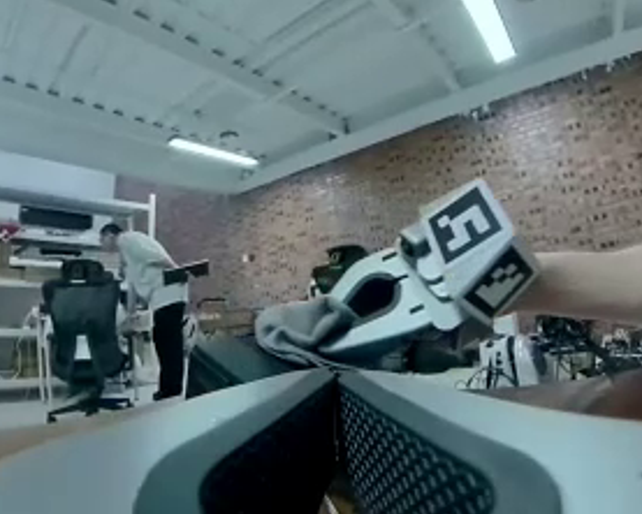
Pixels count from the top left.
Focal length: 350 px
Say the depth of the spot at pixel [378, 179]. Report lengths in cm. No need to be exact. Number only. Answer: 391
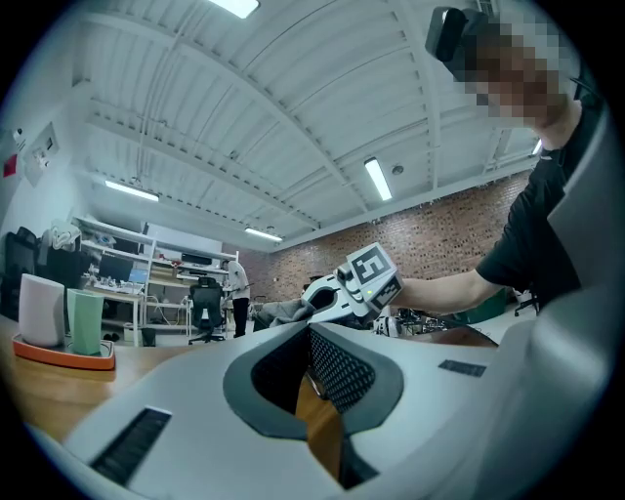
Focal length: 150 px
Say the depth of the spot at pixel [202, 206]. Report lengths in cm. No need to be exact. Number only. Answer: 306
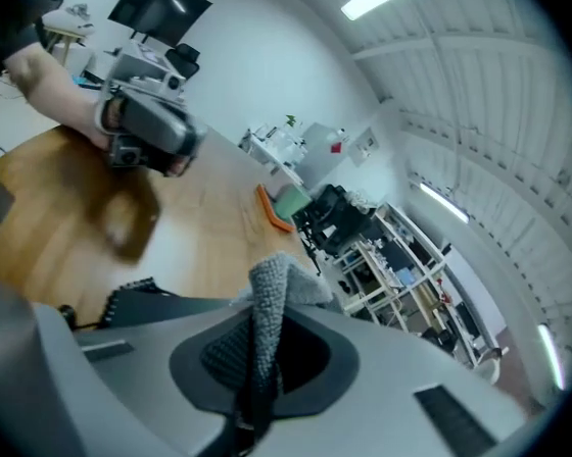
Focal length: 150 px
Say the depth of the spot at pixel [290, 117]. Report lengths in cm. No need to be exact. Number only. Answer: 153
